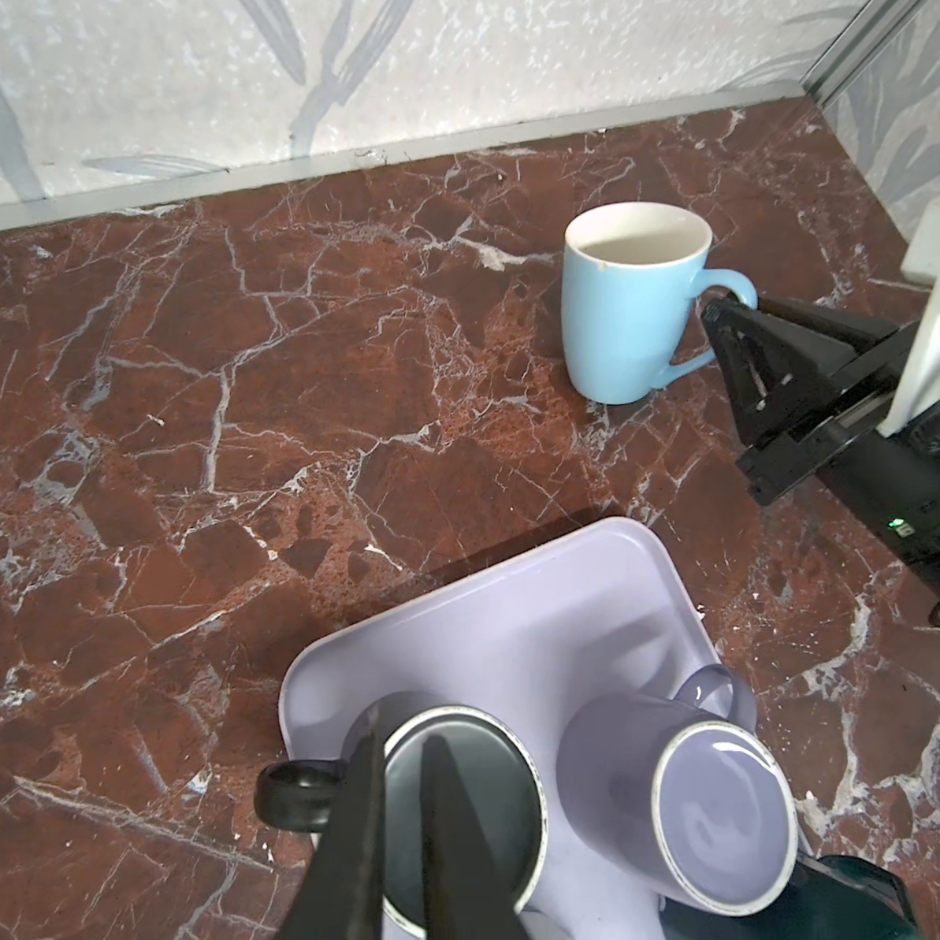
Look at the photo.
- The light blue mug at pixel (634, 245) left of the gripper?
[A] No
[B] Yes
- [A]
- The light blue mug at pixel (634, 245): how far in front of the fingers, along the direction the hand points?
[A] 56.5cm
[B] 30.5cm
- [B]
